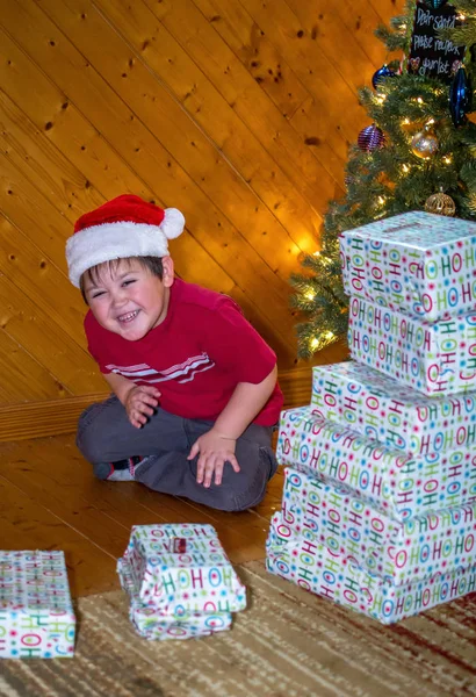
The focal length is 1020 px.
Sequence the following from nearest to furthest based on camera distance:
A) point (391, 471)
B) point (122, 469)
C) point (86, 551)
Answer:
point (391, 471)
point (86, 551)
point (122, 469)

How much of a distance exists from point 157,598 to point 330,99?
6.14ft

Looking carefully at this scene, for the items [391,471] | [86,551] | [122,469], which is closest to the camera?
[391,471]

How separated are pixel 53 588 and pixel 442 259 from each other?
0.83 metres

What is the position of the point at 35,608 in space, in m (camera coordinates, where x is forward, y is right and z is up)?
(1.57, -0.31, -0.40)

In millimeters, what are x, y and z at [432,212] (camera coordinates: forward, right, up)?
(2246, 430, 302)

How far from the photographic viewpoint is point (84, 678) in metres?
1.53

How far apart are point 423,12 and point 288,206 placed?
0.81m

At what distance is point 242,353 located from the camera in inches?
88.4

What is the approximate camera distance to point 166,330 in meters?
2.30

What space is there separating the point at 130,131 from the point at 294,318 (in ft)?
2.60

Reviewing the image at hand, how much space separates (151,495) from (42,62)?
112cm

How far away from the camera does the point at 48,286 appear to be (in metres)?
2.70

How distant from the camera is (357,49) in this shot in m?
3.06

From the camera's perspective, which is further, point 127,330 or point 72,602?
point 127,330

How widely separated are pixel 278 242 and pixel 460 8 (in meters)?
1.06

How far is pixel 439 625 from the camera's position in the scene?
172 centimetres

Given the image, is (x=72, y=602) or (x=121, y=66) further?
(x=121, y=66)

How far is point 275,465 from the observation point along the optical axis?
93.7 inches

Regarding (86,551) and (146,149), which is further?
(146,149)

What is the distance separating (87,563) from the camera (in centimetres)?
195

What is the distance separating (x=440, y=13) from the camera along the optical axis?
2.34m

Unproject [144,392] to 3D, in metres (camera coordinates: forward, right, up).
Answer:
(2.36, -0.22, -0.10)
